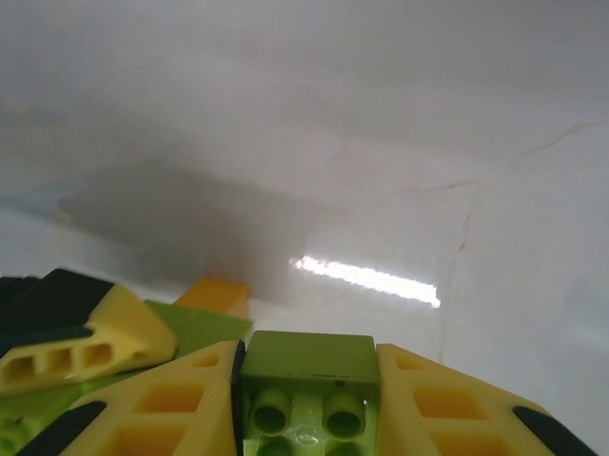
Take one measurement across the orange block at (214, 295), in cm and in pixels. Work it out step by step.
Actual size ≈ 3.7 cm
Endpoints: (187, 290), (247, 301)
Apparent size = sqrt((247 - 187)^2 + (301 - 290)^2) = 61 px
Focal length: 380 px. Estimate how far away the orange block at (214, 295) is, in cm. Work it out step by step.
Distance = focal length * actual size / apparent size = 380 * 3.7 / 61 = 23.0 cm
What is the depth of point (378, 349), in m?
0.086
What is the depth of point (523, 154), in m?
0.179
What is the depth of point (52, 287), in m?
0.162
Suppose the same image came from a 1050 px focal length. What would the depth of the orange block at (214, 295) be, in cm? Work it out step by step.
Distance = focal length * actual size / apparent size = 1050 * 3.7 / 61 = 63.7 cm
